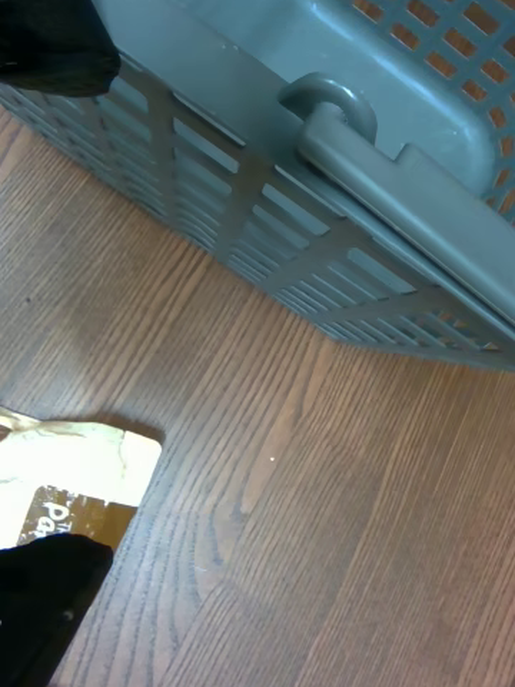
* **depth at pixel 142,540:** 0.34 meters
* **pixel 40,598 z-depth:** 0.08 meters
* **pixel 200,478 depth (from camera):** 0.35 meters
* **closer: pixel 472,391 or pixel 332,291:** pixel 332,291
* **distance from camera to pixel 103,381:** 0.34 meters
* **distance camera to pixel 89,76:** 0.09 meters
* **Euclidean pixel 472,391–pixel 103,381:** 0.30 meters
